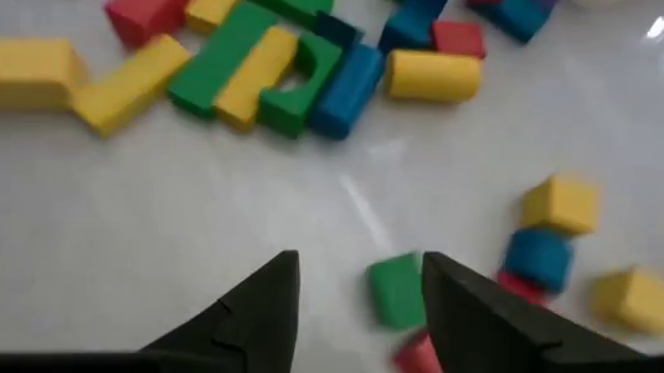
> What's the distance from my viewpoint to the spot at [538, 65]?
Close to 32.5 cm.
> Say the depth of the spot at [212, 159].
25.5 cm from the camera.
> Need depth of the spot at [498, 343] from the camera.
That's 7.4 cm.
> How far away from the viewer does the spot at [107, 284] sit?
That's 21.9 cm.
> how far apart the spot at [498, 343] and the spot at [212, 159]
Roughly 21.5 cm.
> What's the as-the-crow-flies distance from the spot at [107, 284] to the spot at [538, 65]?
That's roughly 34.3 cm.
